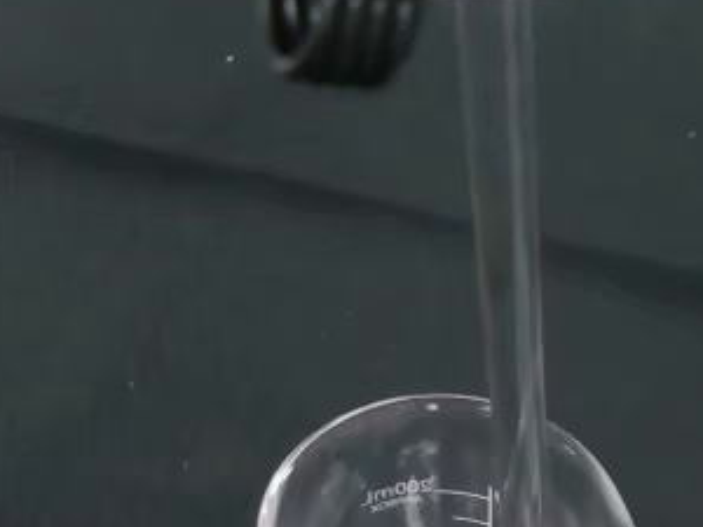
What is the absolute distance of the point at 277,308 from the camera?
44.9cm

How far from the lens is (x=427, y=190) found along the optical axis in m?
0.49

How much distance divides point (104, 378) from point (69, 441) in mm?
26

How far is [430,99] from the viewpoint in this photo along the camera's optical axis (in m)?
0.53

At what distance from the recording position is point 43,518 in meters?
0.39

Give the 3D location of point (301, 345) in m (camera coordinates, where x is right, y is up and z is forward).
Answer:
(-0.015, -0.025, 0.436)

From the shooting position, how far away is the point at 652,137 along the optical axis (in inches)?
19.90

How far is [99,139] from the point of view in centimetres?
51.7

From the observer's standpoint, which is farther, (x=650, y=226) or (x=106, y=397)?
(x=650, y=226)

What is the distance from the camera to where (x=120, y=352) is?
436 mm

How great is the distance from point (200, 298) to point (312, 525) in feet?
0.58

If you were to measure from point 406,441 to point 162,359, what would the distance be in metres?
0.16

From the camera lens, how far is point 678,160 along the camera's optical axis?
0.49 meters

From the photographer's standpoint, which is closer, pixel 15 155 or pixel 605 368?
pixel 605 368

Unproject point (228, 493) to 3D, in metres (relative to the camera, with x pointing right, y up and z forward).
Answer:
(-0.034, -0.064, 0.394)

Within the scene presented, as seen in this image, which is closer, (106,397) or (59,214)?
(106,397)

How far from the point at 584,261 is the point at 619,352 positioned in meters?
0.04
